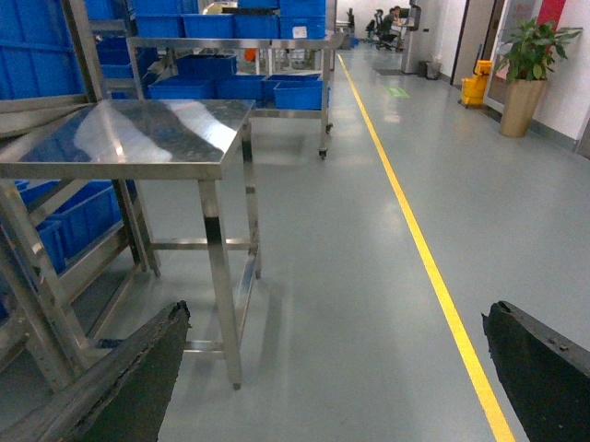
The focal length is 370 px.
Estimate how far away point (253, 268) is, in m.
1.438
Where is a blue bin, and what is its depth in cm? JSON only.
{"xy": [224, 28], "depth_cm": 266.2}
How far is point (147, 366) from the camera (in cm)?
7.7
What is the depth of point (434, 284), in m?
1.650
